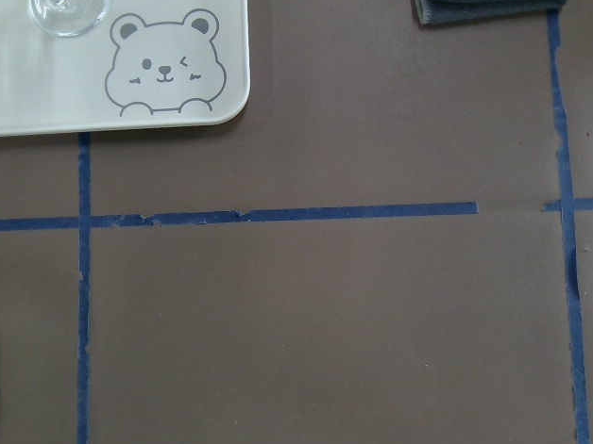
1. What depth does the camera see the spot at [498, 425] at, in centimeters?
34.2 centimeters.
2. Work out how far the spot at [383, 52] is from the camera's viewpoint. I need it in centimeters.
36.8 centimeters.
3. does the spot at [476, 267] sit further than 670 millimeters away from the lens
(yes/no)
No.
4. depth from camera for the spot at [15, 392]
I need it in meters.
0.358 meters.
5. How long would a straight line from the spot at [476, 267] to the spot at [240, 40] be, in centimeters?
27.3 centimeters.
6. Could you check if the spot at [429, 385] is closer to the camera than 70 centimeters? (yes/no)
Yes.
